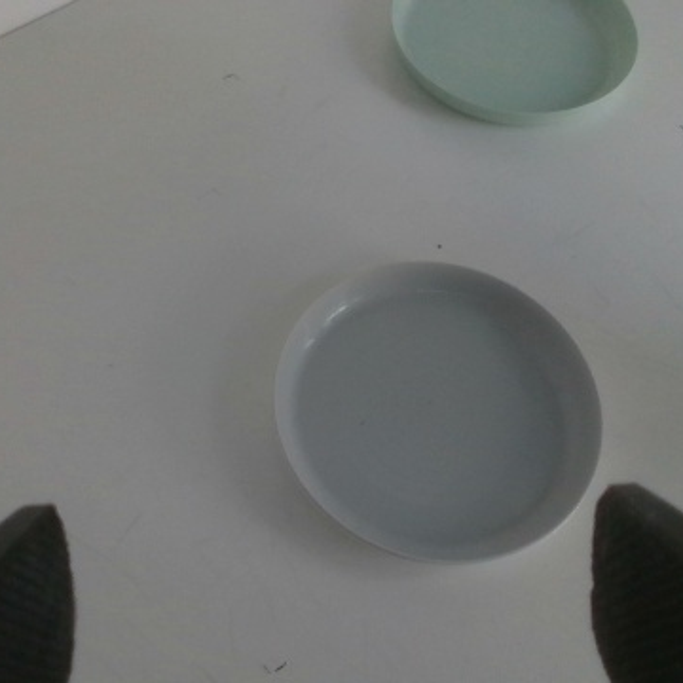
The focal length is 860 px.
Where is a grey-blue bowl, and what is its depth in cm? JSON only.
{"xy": [441, 406], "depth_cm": 50.8}
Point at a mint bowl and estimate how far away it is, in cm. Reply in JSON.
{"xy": [516, 48], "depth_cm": 68.7}
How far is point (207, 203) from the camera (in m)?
0.59
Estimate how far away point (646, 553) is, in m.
0.10
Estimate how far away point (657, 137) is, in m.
0.64
